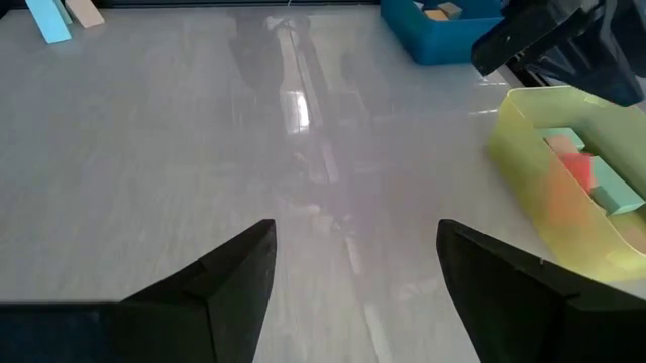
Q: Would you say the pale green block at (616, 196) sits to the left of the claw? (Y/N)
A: N
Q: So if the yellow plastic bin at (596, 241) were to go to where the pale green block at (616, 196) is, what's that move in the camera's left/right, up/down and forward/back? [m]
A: right by 0.076; up by 0.031; forward by 0.067
